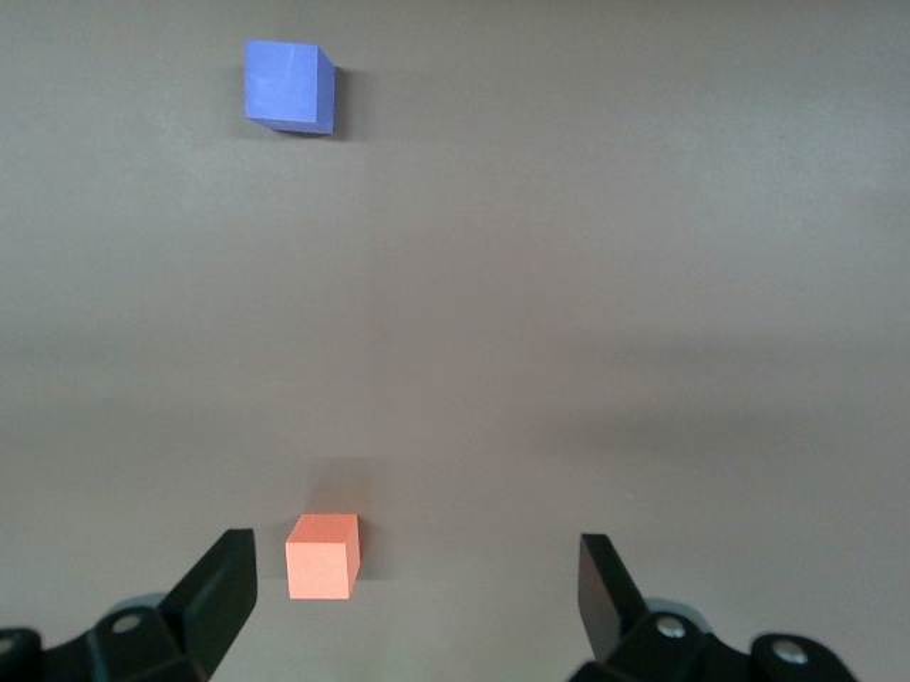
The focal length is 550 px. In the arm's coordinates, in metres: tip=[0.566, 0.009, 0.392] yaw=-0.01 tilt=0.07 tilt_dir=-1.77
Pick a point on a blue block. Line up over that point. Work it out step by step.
Blue block: pixel (289, 74)
Spot straight below the gripper: (449, 329)
Gap right in the image ≈ -0.125 m
Gap up in the image ≈ 0.224 m
Image right, in the arm's axes = (cos(yaw), sin(yaw)) = (cos(-0.01), sin(-0.01)) = (1.000, -0.010)
Image up, in the arm's axes = (-sin(yaw), cos(yaw)) = (0.010, 1.000)
Move = gap right × image right + gap up × image up = -0.125 × (1.000, -0.010) + 0.224 × (0.010, 1.000) = (-0.123, 0.225) m
Target = tip + move = (0.566, 0.009) + (-0.123, 0.225) = (0.443, 0.234) m
Length of the move = √((-0.123)² + 0.225²) = 0.256 m
Lined up to begin with (within 0.02 m)? 0.256 ≥ 0.02, so no
